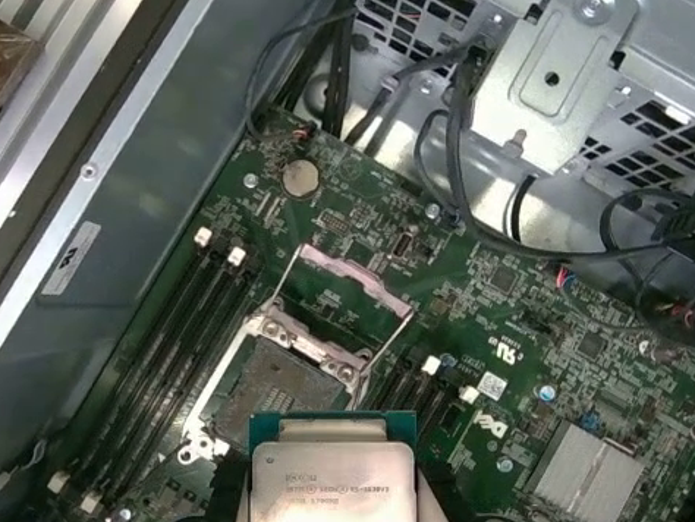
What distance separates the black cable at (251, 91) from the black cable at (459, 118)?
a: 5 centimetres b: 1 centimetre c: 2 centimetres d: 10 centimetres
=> d: 10 centimetres
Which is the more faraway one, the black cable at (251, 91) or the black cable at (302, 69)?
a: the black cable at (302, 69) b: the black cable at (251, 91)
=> a: the black cable at (302, 69)
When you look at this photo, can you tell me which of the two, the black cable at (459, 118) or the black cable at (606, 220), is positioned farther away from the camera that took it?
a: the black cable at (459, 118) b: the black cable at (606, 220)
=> b: the black cable at (606, 220)
